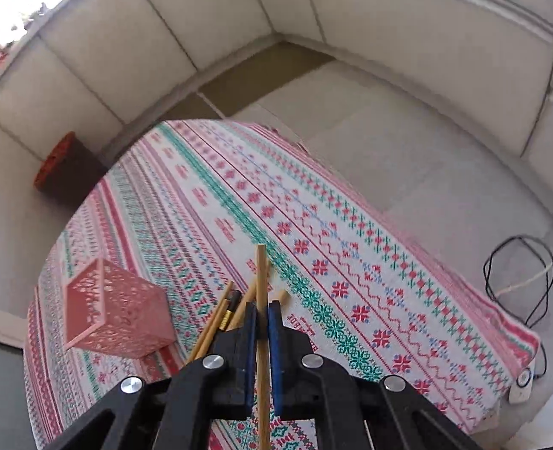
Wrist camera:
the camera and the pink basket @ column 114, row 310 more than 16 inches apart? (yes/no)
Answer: no
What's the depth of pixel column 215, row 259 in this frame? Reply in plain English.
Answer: Around 11.1 inches.
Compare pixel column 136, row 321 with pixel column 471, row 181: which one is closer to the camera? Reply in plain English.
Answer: Going with pixel column 136, row 321.
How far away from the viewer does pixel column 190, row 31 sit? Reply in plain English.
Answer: Roughly 33.1 inches.
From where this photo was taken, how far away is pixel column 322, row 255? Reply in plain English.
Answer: It's roughly 9.6 inches from the lens.
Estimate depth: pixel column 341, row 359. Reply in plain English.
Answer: Close to 7.6 inches.
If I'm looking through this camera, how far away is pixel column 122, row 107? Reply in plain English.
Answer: About 36.4 inches from the camera.
